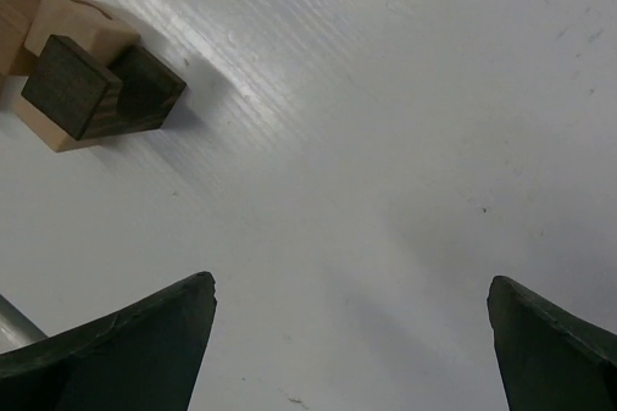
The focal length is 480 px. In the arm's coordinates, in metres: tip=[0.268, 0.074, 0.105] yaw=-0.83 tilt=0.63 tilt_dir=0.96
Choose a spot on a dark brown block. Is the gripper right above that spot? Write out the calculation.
Dark brown block: at (90, 99)
Spot straight below the gripper: (388, 212)
Error right in the picture: about -0.110 m
Error up in the picture: about 0.056 m
Picture right, in the arm's axes = (cos(yaw), sin(yaw)) = (cos(-0.83), sin(-0.83)) = (0.675, -0.738)
Picture up, in the arm's axes = (-sin(yaw), cos(yaw)) = (0.738, 0.675)
Move = error right * picture right + error up * picture up = -0.110 * (0.675, -0.738) + 0.056 * (0.738, 0.675) = (-0.033, 0.119) m
New position = tip + move = (0.268, 0.074) + (-0.033, 0.119) = (0.235, 0.193) m
Distance to move = sqrt((-0.033)^2 + 0.119^2) = 0.123 m
Lined up (within 0.02 m)? 0.123 >= 0.02, so no
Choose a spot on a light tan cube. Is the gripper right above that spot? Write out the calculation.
Light tan cube: at (82, 20)
Spot straight below the gripper: (388, 212)
Error right in the picture: about -0.132 m
Error up in the picture: about 0.090 m
Picture right, in the arm's axes = (cos(yaw), sin(yaw)) = (cos(-0.83), sin(-0.83)) = (0.675, -0.738)
Picture up, in the arm's axes = (-sin(yaw), cos(yaw)) = (0.738, 0.675)
Move = error right * picture right + error up * picture up = -0.132 * (0.675, -0.738) + 0.090 * (0.738, 0.675) = (-0.023, 0.158) m
New position = tip + move = (0.268, 0.074) + (-0.023, 0.158) = (0.245, 0.232) m
Distance to move = sqrt((-0.023)^2 + 0.158^2) = 0.160 m
Lined up (within 0.02 m)? 0.160 >= 0.02, so no
